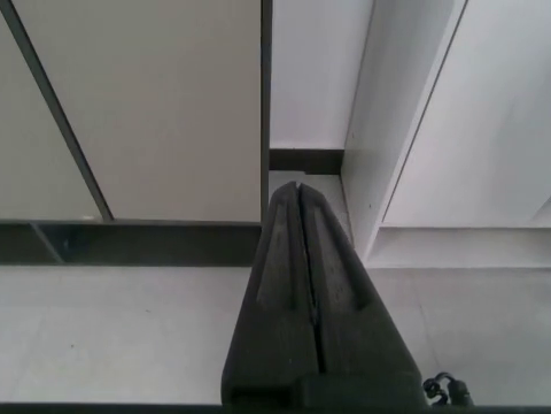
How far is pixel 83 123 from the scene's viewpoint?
0.47m

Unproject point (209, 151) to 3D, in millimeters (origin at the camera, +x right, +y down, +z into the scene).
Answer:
(-89, -75, 505)

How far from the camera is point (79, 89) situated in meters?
0.43

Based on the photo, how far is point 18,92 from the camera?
438mm

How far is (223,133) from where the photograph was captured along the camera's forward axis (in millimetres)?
485

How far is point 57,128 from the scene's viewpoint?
475mm

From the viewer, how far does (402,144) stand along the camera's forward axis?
1.706 feet

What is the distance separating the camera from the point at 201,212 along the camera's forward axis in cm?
59.5

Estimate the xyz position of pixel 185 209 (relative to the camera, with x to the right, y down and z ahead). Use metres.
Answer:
(-0.142, 0.005, 0.589)

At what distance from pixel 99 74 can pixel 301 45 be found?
1.235 ft

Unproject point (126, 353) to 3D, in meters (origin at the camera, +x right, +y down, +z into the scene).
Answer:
(-0.248, 0.244, 0.613)

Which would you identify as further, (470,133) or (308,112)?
(308,112)

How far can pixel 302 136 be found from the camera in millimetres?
823

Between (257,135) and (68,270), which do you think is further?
(68,270)

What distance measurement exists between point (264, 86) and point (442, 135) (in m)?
0.25

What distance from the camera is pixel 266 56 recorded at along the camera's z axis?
412 millimetres

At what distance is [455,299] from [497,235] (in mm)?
167

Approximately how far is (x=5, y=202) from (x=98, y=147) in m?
0.22

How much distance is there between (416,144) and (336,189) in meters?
0.36

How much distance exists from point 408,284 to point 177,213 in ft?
1.46

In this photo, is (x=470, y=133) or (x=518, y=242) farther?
(x=518, y=242)
